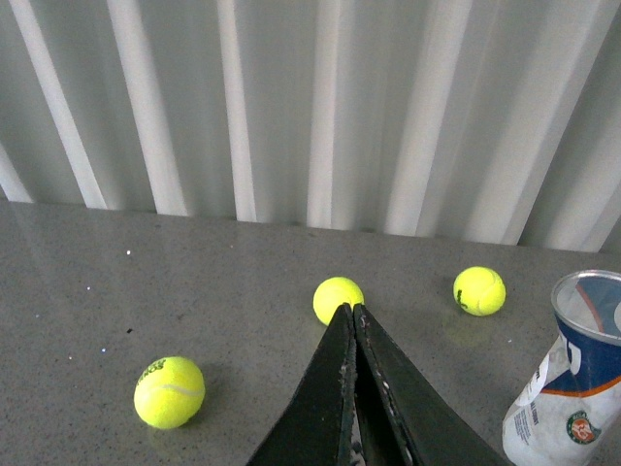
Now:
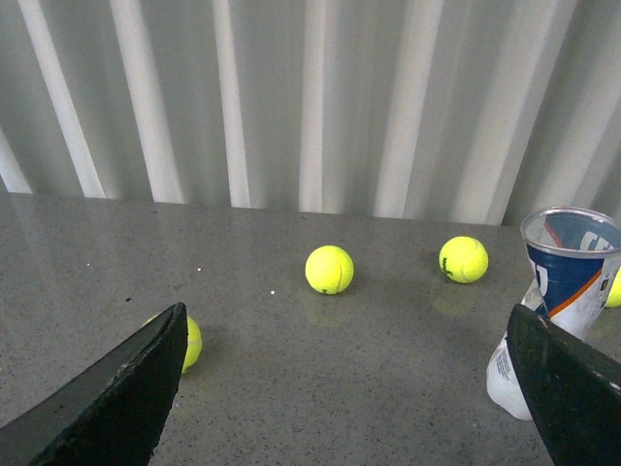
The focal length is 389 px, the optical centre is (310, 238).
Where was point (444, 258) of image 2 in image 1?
[459, 290]
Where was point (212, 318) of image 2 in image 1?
[215, 355]
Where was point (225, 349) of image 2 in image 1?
[229, 391]
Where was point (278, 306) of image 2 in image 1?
[285, 340]
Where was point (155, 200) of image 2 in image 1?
[158, 212]
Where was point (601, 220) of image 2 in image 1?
out of view
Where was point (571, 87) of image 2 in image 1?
[602, 105]
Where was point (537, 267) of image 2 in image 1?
[568, 344]
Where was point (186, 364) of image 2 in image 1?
[189, 415]
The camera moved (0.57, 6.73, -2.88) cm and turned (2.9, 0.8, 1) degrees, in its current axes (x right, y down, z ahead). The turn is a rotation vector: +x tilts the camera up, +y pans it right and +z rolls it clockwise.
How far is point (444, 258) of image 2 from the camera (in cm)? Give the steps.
Same point in image 1: (459, 290)
Lens distortion: small
Corrected for the turn = (459, 290) rotated by (-2.9, -0.8, -1) degrees = (455, 307)
Shift in y = 307 − 258 = 49 px
Pixels from centre = 307 − 238 = 69 px
Depth = (focal length × move down − pixels from centre × move ahead) / shift = (389 × 6.73 − 69 × (-2.88)) / 49 = (2617.97 − (-198.72)) / 49 = 2816.69 / 49 = 57.5 cm
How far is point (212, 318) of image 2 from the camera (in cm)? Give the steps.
Same point in image 1: (215, 355)
Lens distortion: small
Corrected for the turn = (215, 355) rotated by (-2.9, -0.8, -1) degrees = (210, 379)
Shift in y = 379 − 318 = 61 px
Pixels from centre = 379 − 238 = 141 px
Depth = (focal length × move down − pixels from centre × move ahead) / shift = (389 × 6.73 − 141 × (-2.88)) / 61 = (2617.97 − (-406.08)) / 61 = 3024.05 / 61 = 49.6 cm
